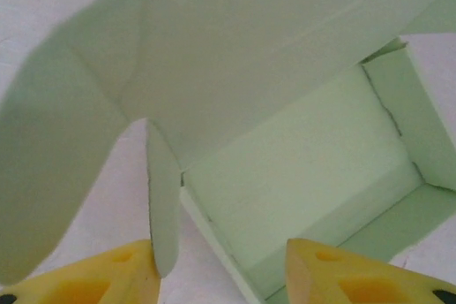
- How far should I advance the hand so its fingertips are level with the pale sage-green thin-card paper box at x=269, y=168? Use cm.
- 12.3 centimeters
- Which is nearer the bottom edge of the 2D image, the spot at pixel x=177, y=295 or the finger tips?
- the spot at pixel x=177, y=295
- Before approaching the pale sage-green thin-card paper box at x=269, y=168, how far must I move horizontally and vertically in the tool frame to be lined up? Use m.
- 0.032 meters to the right, 0.052 meters down
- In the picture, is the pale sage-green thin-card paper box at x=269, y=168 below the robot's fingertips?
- no
